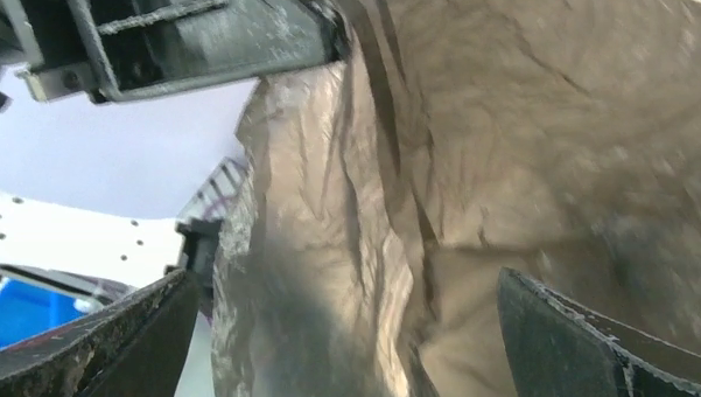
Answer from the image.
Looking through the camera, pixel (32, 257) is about 44.8 cm away.
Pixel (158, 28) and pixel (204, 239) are 34.7 cm apart.
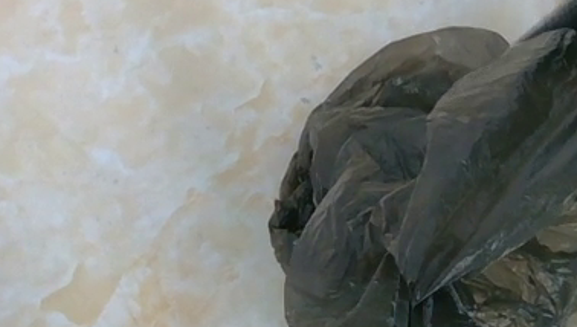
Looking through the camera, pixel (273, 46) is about 42.2 cm away.
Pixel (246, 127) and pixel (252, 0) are 8.4 cm apart.
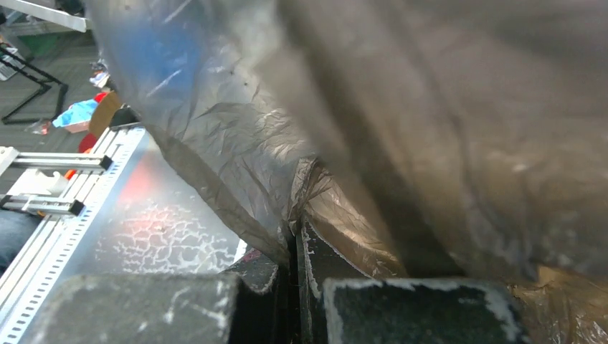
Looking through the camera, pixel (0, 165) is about 71.9 cm away.
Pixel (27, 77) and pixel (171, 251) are 283.8 cm apart.
